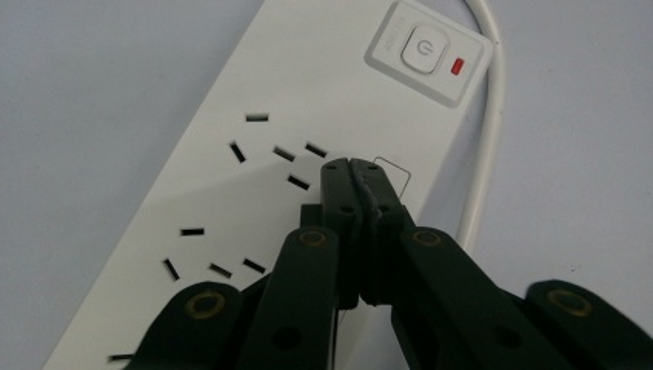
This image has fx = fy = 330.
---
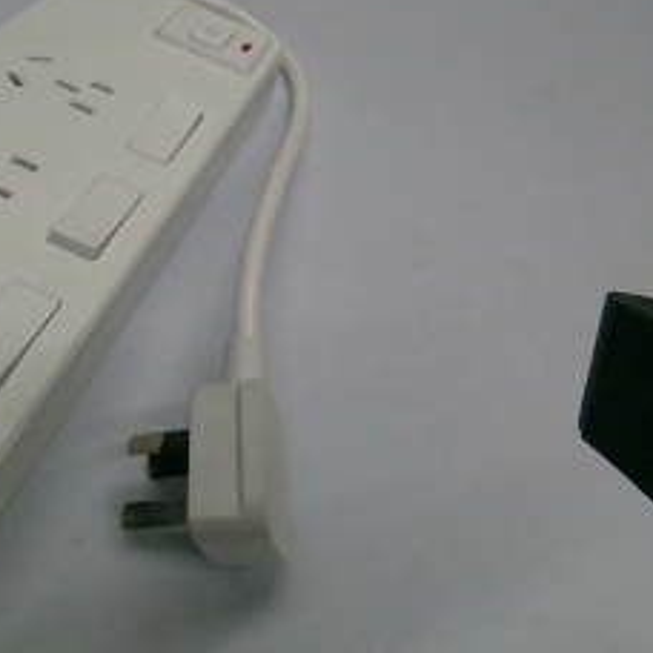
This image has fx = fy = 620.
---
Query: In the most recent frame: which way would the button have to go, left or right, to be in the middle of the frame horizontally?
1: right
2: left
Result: 1: right
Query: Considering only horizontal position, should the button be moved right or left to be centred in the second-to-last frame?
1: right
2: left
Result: 2: left
